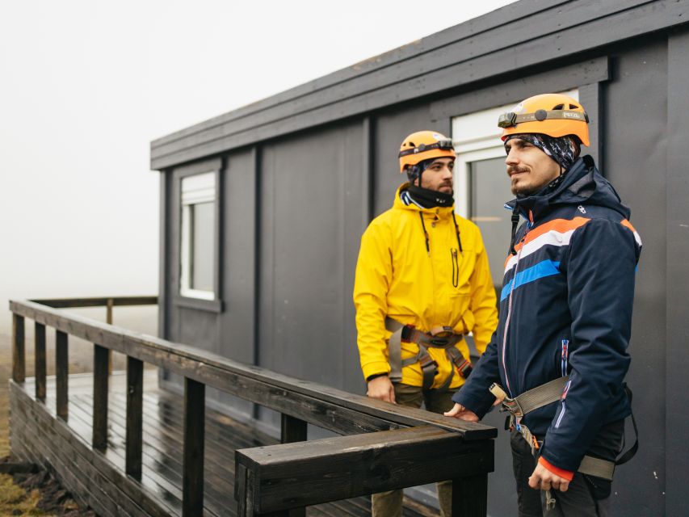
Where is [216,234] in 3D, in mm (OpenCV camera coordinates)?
(-1323, -245, 7227)

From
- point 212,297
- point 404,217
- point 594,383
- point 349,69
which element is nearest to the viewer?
point 594,383

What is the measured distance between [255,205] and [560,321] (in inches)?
192

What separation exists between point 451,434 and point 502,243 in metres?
2.27

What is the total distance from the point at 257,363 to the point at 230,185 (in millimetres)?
1838

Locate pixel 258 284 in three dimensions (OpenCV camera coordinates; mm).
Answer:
(-799, 245, 6548)

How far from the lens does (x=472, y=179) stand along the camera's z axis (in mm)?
4319

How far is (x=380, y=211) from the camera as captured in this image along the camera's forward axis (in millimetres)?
4995

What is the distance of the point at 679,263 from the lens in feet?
9.87

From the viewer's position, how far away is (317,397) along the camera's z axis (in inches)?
104

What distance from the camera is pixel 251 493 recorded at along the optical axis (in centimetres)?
174

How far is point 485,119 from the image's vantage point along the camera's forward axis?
13.5ft

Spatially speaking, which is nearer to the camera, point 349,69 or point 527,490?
point 527,490

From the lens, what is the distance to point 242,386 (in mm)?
3118

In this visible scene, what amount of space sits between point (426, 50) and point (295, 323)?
8.55 feet

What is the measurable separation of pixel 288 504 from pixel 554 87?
2.72 metres

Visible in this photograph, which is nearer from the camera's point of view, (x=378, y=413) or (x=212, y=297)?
(x=378, y=413)

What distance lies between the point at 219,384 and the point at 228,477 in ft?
4.77

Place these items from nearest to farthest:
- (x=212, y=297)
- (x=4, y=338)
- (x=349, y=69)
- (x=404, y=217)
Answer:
(x=404, y=217), (x=349, y=69), (x=212, y=297), (x=4, y=338)

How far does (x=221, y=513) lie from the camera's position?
371 cm

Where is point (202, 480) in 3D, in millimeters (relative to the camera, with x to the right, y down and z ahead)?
(-701, 1094, 3462)

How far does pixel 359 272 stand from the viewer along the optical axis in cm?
299

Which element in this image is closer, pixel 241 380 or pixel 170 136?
pixel 241 380
